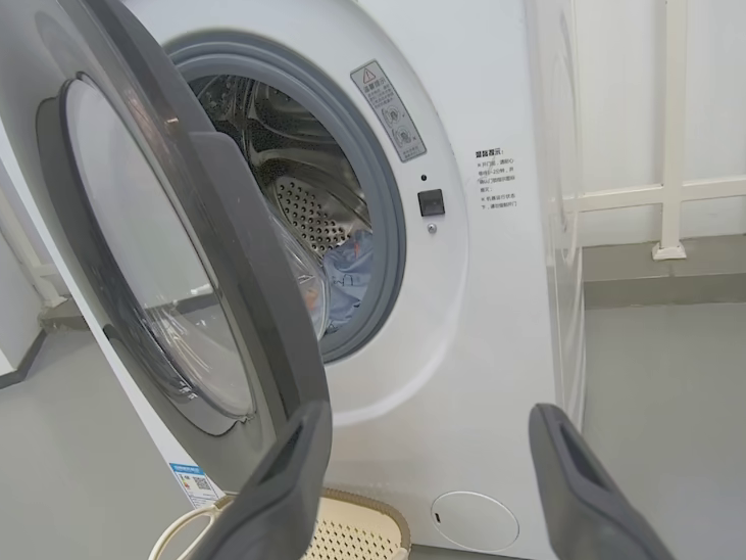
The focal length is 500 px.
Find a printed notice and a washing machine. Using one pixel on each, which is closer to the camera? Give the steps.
Printed notice: pixel (494, 165), depth ≈ 38.7 cm
Washing machine: pixel (245, 193), depth ≈ 24.5 cm
Comparison: 24.5 < 38.7
Answer: washing machine
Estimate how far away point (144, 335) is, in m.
0.571
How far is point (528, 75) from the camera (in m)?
0.354
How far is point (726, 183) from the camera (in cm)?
99.7
